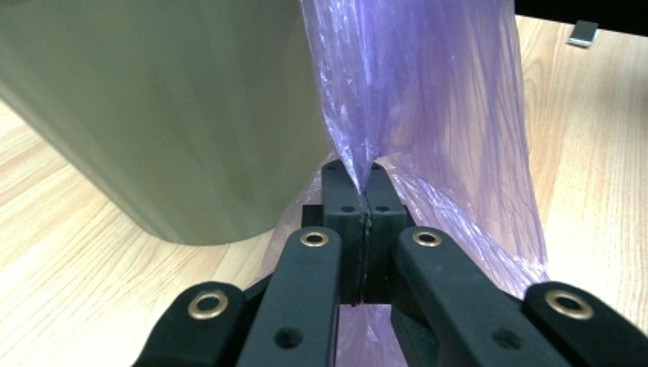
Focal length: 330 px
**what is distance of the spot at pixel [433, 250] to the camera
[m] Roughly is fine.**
0.07 m

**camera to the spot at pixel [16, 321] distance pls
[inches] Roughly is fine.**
7 in

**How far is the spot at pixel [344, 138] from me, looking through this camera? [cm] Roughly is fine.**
11 cm

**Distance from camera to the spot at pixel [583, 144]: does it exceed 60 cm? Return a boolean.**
False

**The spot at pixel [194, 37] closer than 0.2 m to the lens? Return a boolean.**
True

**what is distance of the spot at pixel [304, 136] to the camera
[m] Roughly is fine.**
0.18 m

